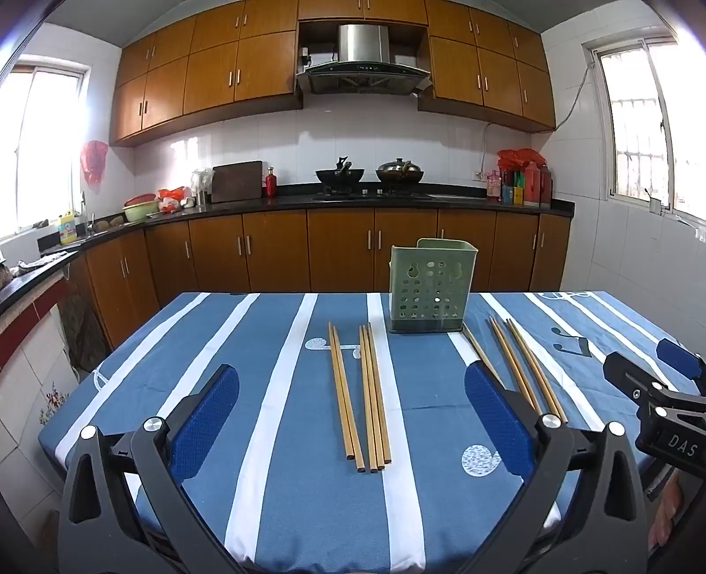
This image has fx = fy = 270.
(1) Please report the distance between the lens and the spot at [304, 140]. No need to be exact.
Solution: I'd say 181 cm.
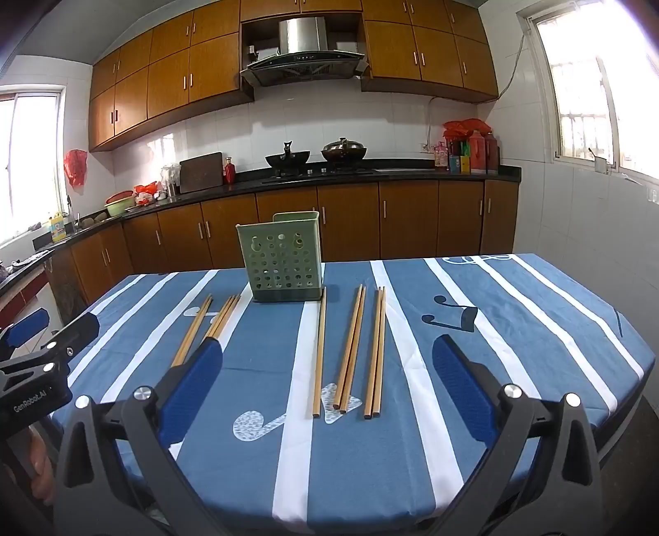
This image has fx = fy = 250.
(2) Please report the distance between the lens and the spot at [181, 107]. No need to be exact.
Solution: I'd say 136 cm.
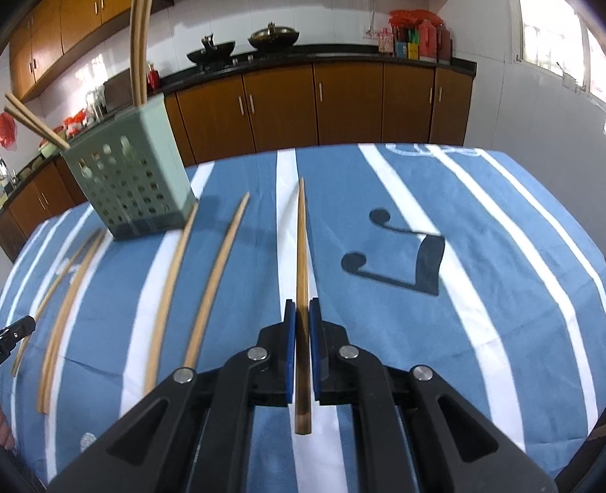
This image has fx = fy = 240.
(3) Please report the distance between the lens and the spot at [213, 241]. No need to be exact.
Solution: I'd say 23 cm.
